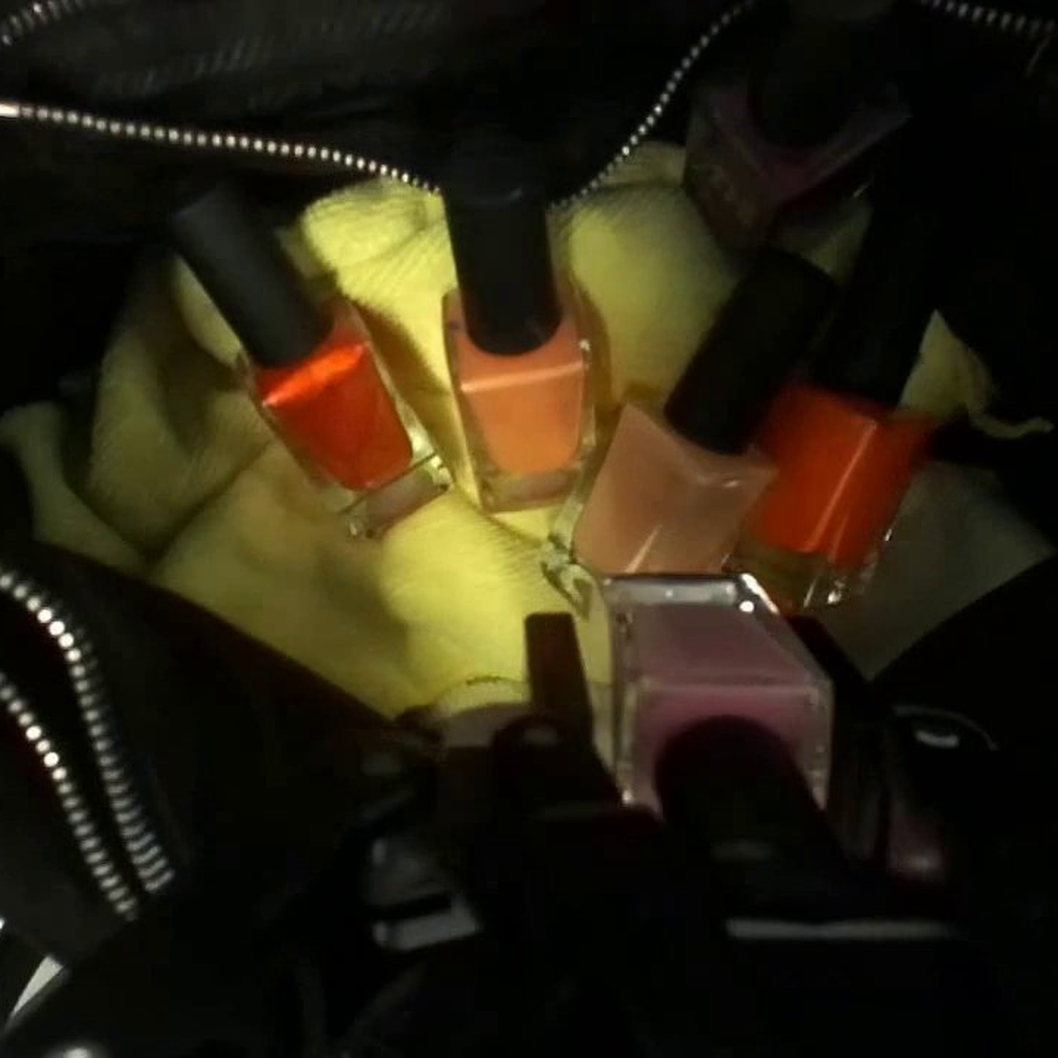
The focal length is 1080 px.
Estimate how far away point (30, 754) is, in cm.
14.5
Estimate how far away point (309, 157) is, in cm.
17.5
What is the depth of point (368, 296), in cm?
21.9
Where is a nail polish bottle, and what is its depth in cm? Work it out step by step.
Location: (328, 398)
Endpoints: (206, 187), (401, 519)
Size in pixels = √((401 − 206)² + (519 − 187)²) = 385 px
Actual size ≈ 7.8 cm
Depth = focal length × actual size / size in pixels = 1080 × 7.8 / 385 = 21.9 cm
